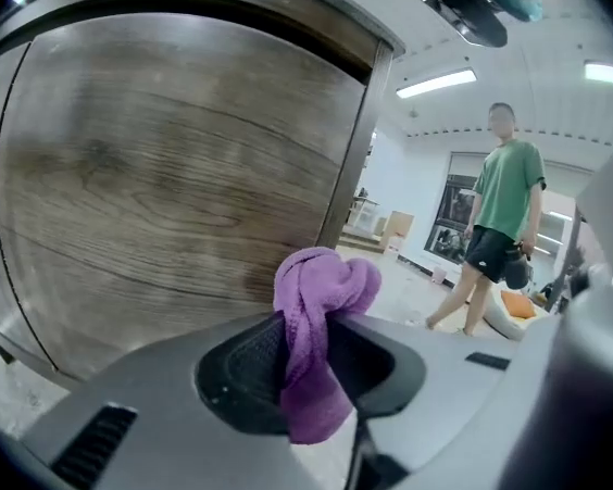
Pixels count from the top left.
Seen from the camera, the purple cloth @ column 318, row 286 lies at a depth of 0.10 m.
Seen from the camera, the surface at column 408, row 172 lies at a depth of 3.25 m.
Seen from the camera, the surface at column 422, row 118 lies at a depth of 2.32 m.
